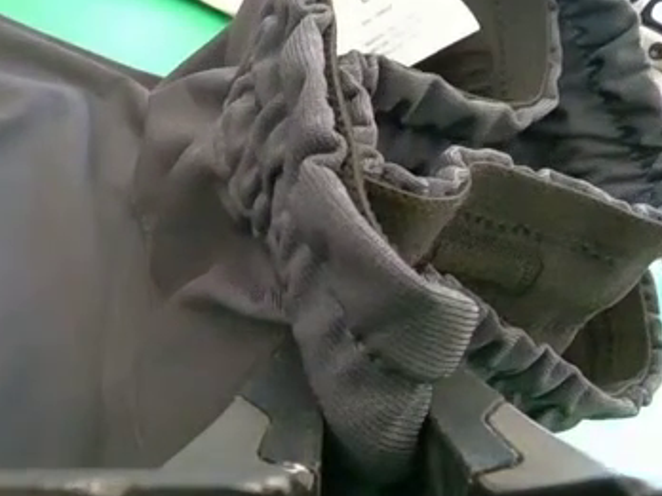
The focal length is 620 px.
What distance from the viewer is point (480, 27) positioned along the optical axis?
0.529 ft

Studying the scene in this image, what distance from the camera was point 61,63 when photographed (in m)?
0.284

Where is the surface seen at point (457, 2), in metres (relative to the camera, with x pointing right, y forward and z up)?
(0.032, 0.158, 0.062)

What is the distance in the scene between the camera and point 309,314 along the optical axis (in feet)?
0.269

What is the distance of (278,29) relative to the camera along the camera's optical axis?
104 mm

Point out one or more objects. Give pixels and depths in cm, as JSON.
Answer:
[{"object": "ribbed waistband", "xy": [369, 388], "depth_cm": 7.4}, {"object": "white tag", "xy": [394, 0], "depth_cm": 15.2}]

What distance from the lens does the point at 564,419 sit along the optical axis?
0.419 feet

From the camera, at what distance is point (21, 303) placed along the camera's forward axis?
19.9 centimetres

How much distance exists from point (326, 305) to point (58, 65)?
25.8 centimetres

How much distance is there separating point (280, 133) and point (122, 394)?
131mm

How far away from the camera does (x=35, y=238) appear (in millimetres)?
216

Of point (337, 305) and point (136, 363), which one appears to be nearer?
point (337, 305)

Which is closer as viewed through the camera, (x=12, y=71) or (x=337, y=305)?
(x=337, y=305)

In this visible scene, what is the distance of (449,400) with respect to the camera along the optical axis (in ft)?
0.242

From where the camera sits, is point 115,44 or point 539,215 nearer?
point 539,215

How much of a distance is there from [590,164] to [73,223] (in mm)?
178

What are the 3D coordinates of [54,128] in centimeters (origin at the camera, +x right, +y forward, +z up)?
(-11.9, 25.3, 5.1)

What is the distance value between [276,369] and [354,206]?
0.078 ft
